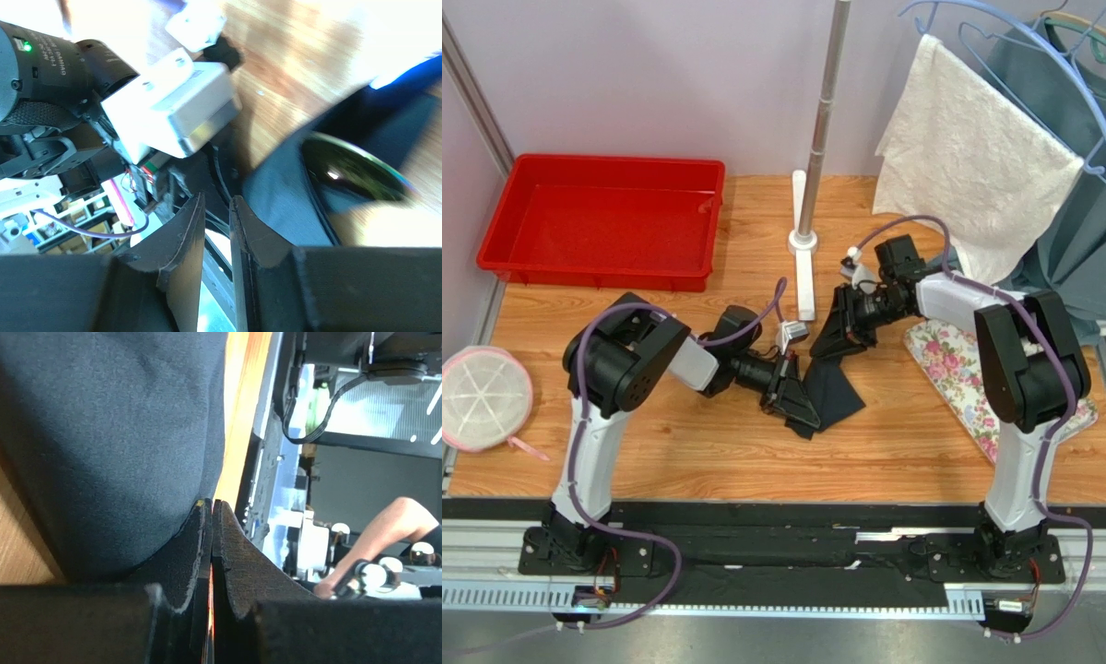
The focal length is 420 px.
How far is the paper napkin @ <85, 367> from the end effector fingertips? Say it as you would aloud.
nine centimetres
